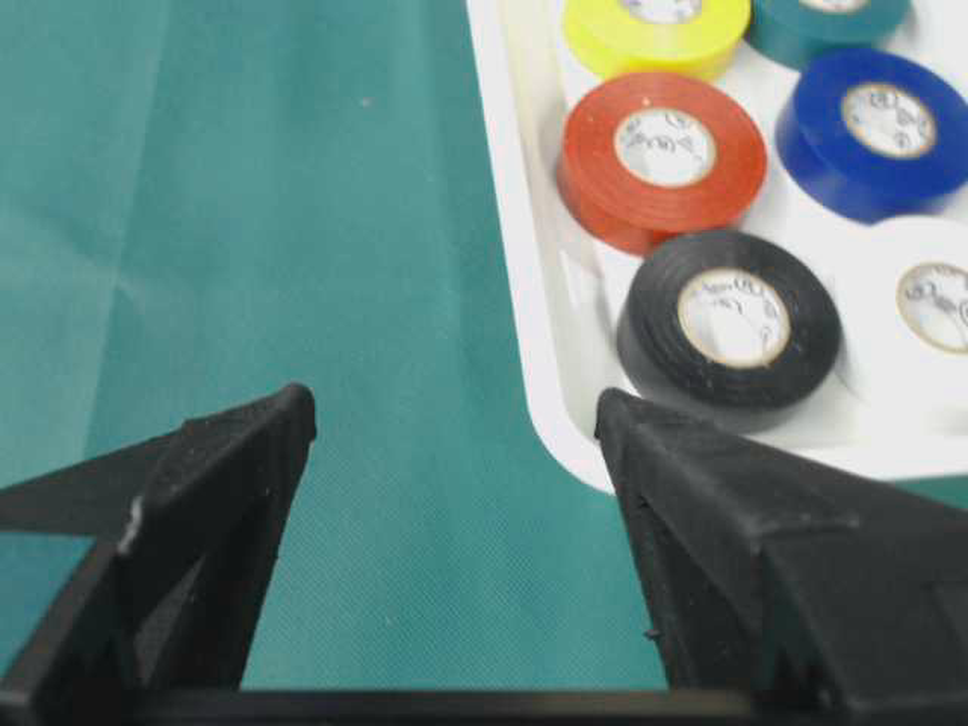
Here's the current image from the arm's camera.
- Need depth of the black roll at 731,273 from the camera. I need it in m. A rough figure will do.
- Approximately 0.33 meters.
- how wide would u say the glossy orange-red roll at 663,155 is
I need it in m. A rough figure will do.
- Approximately 0.08 meters.
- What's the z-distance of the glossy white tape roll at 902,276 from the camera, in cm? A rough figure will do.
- Approximately 33 centimeters.
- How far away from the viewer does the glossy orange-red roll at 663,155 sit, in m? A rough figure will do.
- Approximately 0.38 meters.
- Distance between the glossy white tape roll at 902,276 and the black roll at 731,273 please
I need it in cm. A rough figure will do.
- Approximately 6 centimeters.
